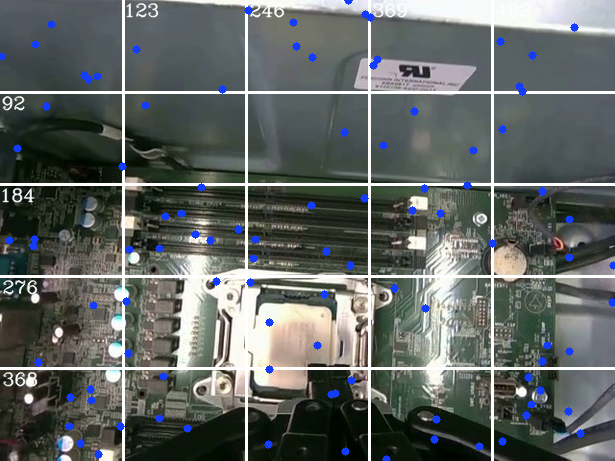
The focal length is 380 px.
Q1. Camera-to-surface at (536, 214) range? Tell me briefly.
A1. Close to 212 mm.

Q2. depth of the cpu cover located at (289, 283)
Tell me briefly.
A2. Looks like 205 mm.

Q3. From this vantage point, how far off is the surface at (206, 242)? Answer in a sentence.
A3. I'd estimate 208 mm.

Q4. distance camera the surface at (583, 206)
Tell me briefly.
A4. Looks like 227 mm.

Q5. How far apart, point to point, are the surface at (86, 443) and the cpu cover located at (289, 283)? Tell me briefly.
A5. roughly 135 mm

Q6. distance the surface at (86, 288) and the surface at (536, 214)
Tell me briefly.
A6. roughly 252 mm

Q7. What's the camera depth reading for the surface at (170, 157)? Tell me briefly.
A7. Depth: 206 mm.

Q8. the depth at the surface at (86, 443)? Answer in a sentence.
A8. It's 198 mm away.

